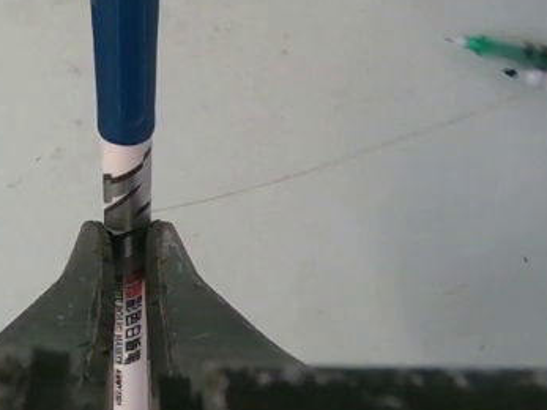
**Question:** Would you say the surface at column 290, row 38 sits under 20 centimetres away from the camera? (Y/N)
**Answer:** N

**Question:** How far from the surface at column 119, row 153 is the surface at column 461, row 191? No need to be exact.
**Answer:** 21 centimetres

**Question:** Guess how far the surface at column 461, row 191 is from the lens. No need to be exact.
**Answer:** 31 centimetres

**Question:** Is the separation between the surface at column 402, row 199 and the camera under 20 centimetres? (Y/N)
**Answer:** N

**Question:** What depth would a depth sensor at the camera report for the surface at column 21, row 73? No need to be exact.
**Answer:** 30 centimetres

**Question:** The surface at column 166, row 29 — depth? No need to be exact.
**Answer:** 31 centimetres

**Question:** camera distance: the surface at column 119, row 153 less than the surface at column 37, row 257? (Y/N)
**Answer:** Y

